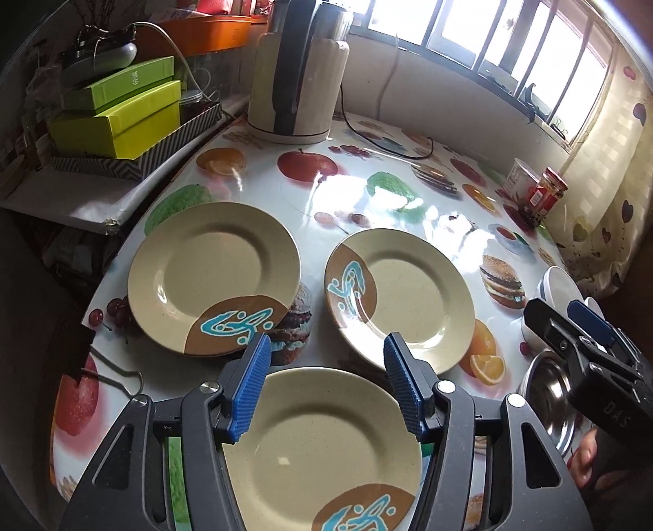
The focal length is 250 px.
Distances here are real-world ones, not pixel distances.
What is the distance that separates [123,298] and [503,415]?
0.865 ft

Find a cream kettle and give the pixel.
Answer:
[294,78]

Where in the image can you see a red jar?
(545, 196)

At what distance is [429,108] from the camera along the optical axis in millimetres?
483

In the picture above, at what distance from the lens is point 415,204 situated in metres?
0.324

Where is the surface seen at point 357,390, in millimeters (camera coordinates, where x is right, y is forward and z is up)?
(23, 162, -81)

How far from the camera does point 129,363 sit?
143 mm

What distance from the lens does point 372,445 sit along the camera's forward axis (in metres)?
0.147

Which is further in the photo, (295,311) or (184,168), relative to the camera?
(184,168)

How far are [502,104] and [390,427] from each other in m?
0.731

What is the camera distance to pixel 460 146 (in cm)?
54.0

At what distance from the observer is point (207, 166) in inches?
11.15

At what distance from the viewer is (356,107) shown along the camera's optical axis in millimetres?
513

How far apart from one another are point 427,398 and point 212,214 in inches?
9.02

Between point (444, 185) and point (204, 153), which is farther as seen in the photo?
point (444, 185)

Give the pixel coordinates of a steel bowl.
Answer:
(549, 396)

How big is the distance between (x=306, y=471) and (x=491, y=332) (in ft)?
0.756

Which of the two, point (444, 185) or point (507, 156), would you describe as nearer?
point (444, 185)

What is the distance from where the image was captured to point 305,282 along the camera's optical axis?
21.8 cm

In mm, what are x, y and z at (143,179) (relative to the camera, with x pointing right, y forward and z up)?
(-243, 253, 127)

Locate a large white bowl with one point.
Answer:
[561,282]
